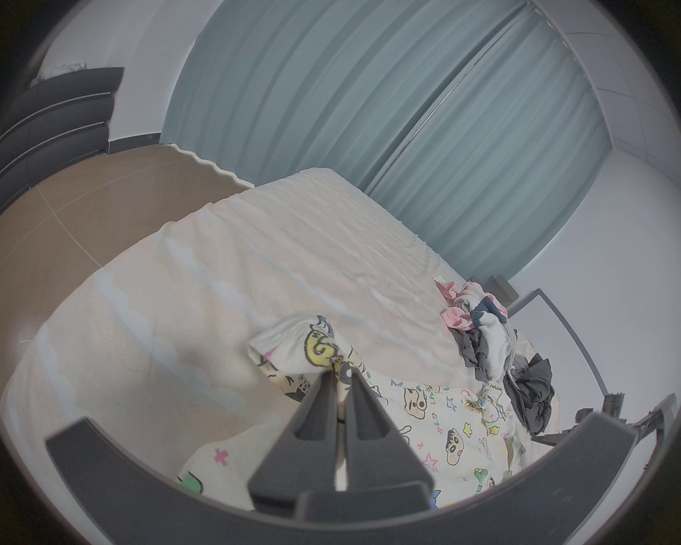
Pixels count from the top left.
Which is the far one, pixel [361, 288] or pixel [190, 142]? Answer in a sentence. Pixel [190, 142] is further away.
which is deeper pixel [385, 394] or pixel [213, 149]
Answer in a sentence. Pixel [213, 149] is deeper.
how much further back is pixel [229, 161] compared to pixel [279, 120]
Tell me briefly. 15.8cm.
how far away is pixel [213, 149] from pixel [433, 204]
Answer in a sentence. I get 164.0cm.
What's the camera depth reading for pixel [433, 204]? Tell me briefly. 117.5cm or so.
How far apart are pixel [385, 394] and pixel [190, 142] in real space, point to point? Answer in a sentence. My estimate is 179.3cm.
